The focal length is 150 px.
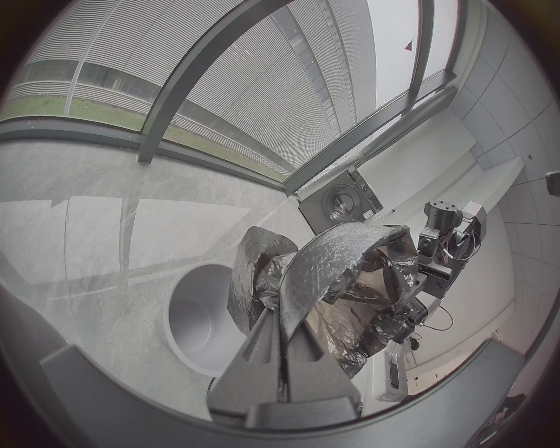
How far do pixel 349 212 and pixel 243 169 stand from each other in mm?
1170

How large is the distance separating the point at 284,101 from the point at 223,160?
1.796 ft

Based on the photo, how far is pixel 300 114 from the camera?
90.9cm

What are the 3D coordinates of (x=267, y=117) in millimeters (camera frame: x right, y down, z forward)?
(-79, -658, 812)

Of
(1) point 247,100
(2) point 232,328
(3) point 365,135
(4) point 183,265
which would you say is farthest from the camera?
(3) point 365,135

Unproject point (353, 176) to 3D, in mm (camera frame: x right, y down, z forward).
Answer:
(788, -523, 1501)

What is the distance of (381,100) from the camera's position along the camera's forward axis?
1.07 metres

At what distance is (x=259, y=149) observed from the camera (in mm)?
1039

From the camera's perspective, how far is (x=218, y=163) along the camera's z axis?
35.23 inches

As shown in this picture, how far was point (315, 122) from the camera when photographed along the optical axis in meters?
1.05

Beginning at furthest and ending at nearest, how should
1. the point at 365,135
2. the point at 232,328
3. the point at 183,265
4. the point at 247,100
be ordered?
the point at 365,135, the point at 247,100, the point at 183,265, the point at 232,328

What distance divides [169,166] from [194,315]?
68.0 cm

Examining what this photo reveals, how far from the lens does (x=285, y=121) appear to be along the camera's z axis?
2.993 ft

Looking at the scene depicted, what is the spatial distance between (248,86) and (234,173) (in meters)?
0.58

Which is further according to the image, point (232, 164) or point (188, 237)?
point (232, 164)

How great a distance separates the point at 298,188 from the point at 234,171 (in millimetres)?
845

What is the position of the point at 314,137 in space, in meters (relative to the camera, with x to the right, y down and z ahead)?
(0.304, -0.778, 1.218)

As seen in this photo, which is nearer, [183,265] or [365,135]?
[183,265]

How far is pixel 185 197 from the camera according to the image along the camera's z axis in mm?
620

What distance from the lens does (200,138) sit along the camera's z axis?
2.347ft

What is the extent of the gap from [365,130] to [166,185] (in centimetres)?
177.2

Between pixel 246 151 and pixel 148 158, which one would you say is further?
pixel 246 151

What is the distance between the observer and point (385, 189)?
63.48 inches
